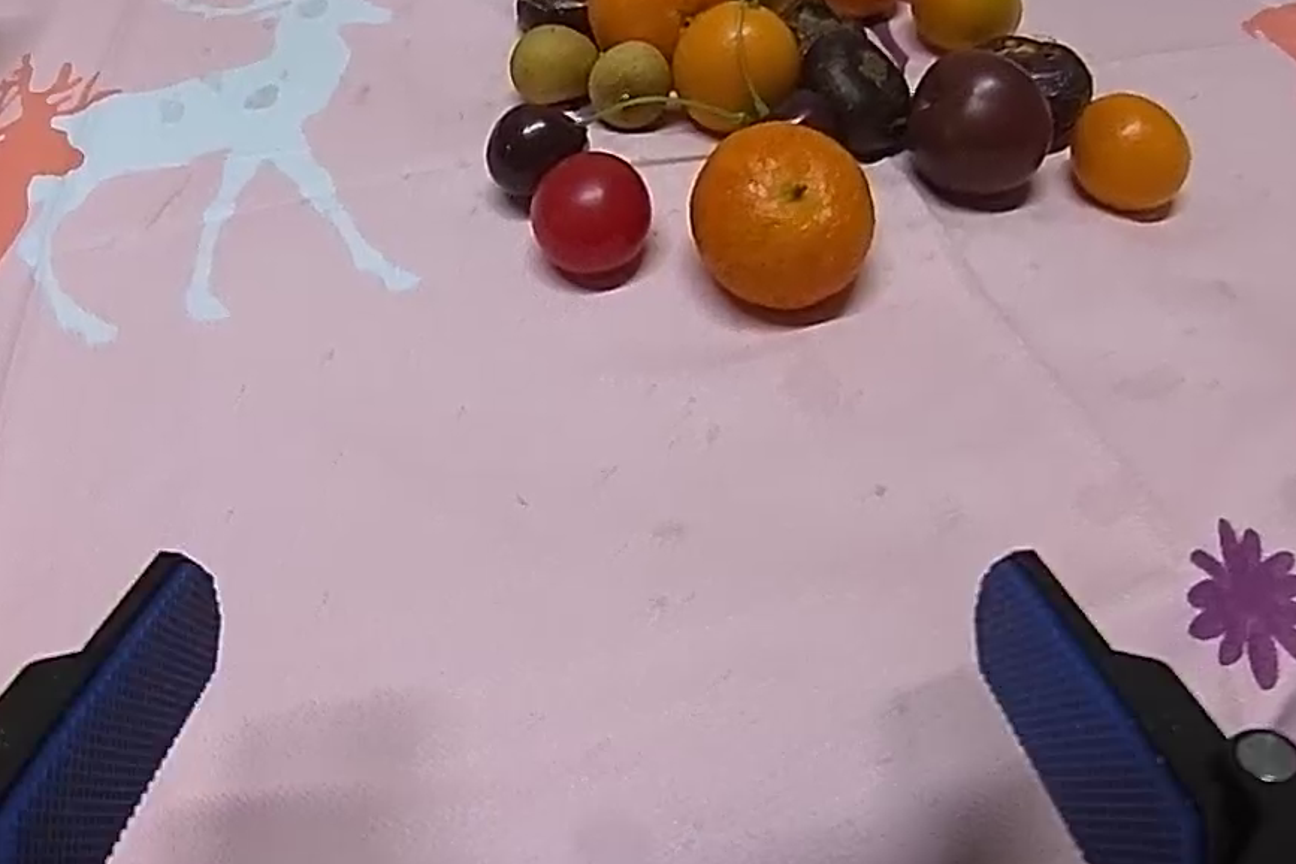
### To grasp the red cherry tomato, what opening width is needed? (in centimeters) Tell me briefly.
Approximately 2.9 cm.

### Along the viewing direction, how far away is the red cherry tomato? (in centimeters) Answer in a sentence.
It's about 21.9 cm away.

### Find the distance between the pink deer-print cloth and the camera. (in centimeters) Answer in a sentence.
It's roughly 14.1 cm from the lens.

